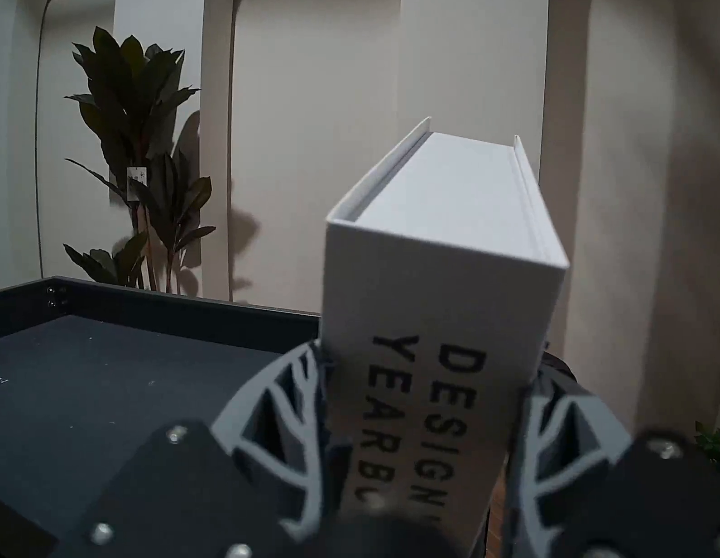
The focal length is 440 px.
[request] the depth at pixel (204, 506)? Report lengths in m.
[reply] Roughly 0.069 m from the viewpoint.
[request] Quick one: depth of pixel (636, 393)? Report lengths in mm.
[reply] The depth is 1568 mm.
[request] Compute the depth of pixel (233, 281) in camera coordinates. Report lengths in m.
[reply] Somewhere near 2.052 m.
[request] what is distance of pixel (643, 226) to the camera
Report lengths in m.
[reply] Around 1.435 m.
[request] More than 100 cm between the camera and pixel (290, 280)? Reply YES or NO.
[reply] YES
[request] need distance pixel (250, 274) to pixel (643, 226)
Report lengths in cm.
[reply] Best guess: 162.1 cm.
